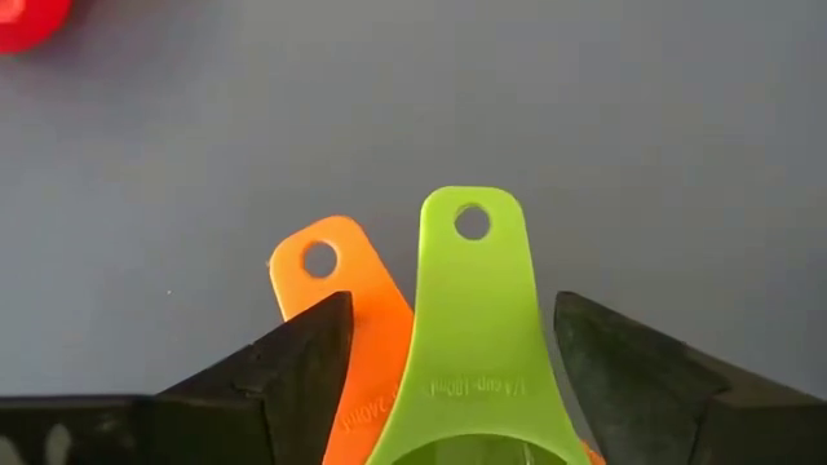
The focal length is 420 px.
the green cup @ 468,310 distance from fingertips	4mm
